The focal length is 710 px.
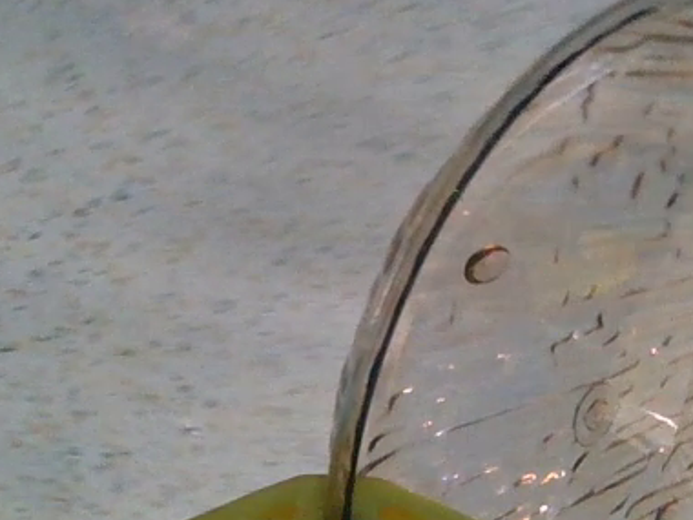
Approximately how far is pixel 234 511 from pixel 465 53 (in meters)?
0.206

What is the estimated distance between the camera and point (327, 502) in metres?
0.081

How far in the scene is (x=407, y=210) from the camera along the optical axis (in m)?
0.244

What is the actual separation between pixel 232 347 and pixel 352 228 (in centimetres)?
5.5

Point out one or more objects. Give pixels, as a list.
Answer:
- plate (653,332)

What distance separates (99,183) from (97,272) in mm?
26

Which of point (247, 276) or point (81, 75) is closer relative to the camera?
point (81, 75)

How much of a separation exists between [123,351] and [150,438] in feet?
0.093

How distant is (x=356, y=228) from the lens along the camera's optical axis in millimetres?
237

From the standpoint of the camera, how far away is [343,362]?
23.6cm

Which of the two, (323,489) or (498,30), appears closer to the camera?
(323,489)

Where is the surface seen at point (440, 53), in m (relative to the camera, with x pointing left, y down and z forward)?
(-0.032, -0.071, 0.247)

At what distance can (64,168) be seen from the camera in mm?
202

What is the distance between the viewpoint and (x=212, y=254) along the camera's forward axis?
0.219m

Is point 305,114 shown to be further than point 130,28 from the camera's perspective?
Yes

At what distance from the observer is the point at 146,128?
0.210 m

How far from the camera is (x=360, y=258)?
0.780ft

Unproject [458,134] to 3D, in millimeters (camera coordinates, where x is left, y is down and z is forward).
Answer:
(-39, -44, 250)
